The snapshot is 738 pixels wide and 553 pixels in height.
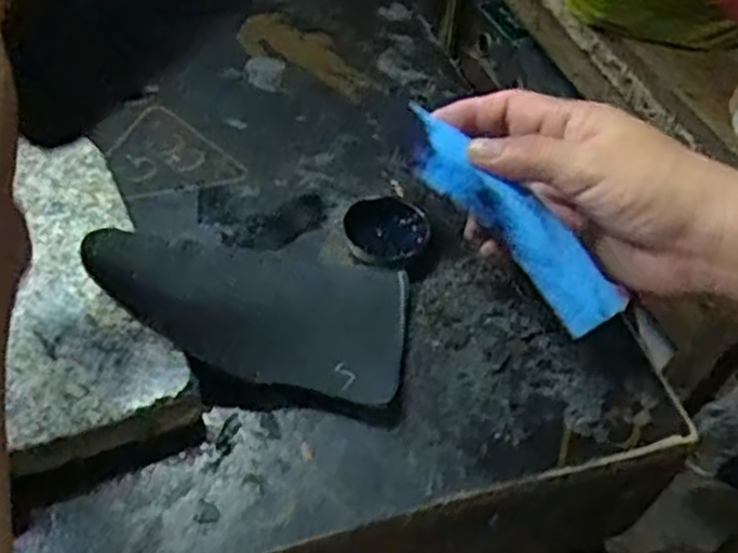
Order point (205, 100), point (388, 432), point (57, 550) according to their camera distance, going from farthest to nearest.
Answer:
point (205, 100) → point (388, 432) → point (57, 550)

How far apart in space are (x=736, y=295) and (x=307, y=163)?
21.8 centimetres

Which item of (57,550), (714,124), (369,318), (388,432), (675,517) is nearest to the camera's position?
(57,550)

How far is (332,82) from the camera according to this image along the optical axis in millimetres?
475

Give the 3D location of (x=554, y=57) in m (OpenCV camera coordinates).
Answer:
(0.278, -0.327, 1.181)

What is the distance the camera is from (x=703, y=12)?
3.254 feet

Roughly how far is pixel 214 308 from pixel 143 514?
8.8 cm

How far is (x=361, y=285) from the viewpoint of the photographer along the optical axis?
1.176 feet

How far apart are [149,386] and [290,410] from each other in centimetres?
5.5

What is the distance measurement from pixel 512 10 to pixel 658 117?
0.45 metres

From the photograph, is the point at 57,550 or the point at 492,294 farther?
the point at 492,294

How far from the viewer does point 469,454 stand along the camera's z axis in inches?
12.04

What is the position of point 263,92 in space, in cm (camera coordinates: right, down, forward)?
(-6.1, -10.7, 45.9)

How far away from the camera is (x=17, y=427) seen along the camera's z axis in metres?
0.27

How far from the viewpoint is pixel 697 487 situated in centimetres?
109.7

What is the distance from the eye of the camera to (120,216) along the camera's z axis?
35.3cm

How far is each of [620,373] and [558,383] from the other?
1.21 inches

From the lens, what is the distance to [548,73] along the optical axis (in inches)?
48.93

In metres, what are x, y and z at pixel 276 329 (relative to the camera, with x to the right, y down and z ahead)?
(-0.039, 0.022, 0.329)

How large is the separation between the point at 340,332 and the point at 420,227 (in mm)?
76

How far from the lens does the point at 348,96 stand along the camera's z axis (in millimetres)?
468

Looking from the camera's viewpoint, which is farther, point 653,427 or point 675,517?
point 675,517
